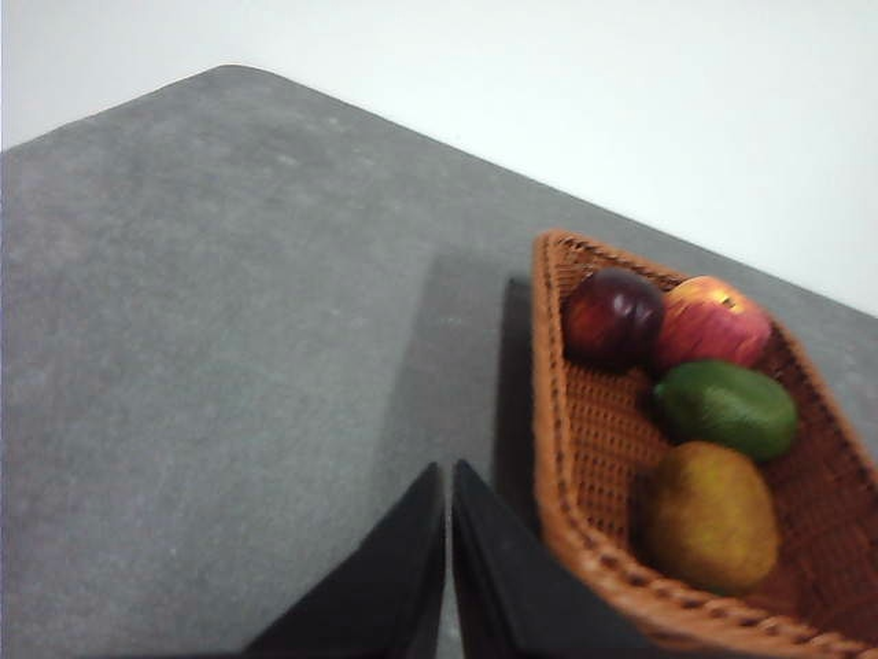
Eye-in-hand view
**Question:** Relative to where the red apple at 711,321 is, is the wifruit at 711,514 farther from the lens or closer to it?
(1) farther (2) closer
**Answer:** 2

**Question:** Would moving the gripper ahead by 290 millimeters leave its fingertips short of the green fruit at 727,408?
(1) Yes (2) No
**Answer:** 2

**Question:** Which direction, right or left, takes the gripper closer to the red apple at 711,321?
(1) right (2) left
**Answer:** 1

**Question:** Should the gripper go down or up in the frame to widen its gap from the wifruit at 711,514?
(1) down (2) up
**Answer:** 2

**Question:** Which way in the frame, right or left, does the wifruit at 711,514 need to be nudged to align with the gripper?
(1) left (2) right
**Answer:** 1

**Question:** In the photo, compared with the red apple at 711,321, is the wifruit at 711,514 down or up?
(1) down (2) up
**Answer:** 1

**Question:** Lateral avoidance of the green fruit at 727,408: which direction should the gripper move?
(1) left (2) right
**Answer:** 1

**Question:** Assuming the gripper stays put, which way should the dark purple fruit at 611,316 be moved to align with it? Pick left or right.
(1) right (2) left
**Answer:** 2

